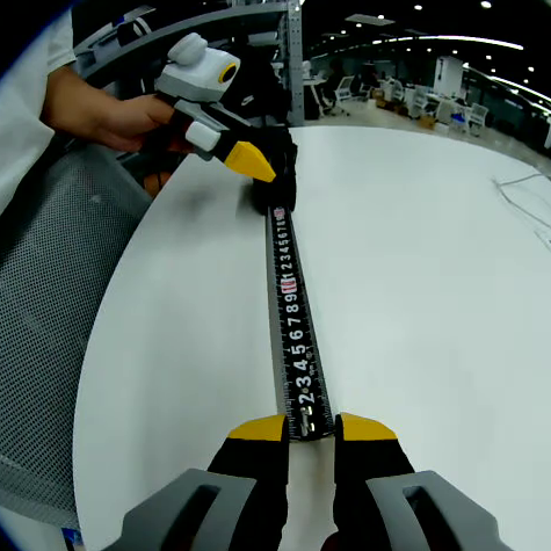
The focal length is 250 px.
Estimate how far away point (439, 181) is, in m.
0.31
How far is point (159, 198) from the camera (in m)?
0.31
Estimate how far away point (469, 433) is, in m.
0.11
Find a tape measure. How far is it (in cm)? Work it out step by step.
Position in the image: (292, 333)
Edge pixels: (272, 327), (311, 319)
Apparent size = sqrt((311 - 272)**2 + (327 - 319)**2) = 40 px
Real size ~ 2.7 cm
Depth = focal length * real size / apparent size = 250 * 2.7 / 40 = 16.9 cm
